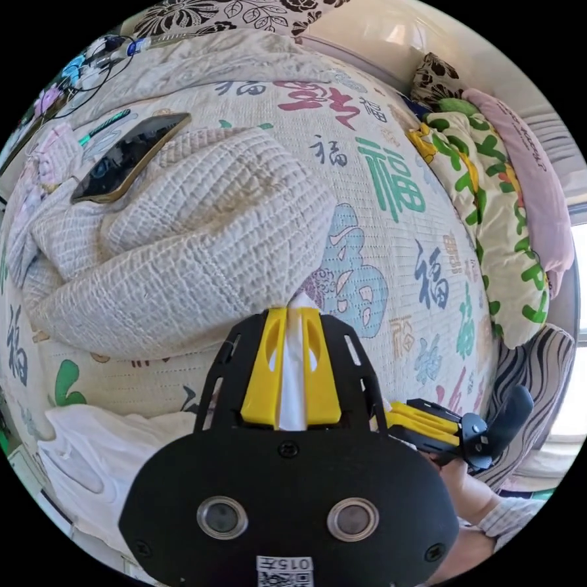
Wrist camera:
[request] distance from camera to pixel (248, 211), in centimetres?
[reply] 10.5 centimetres
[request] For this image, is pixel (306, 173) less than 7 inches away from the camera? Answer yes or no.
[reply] Yes
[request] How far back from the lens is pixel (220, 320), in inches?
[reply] 4.8 inches
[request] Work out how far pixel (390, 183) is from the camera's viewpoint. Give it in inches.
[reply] 9.4 inches
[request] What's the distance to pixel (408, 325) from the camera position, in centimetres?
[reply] 21.8 centimetres
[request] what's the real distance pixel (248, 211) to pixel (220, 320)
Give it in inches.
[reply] 3.0 inches
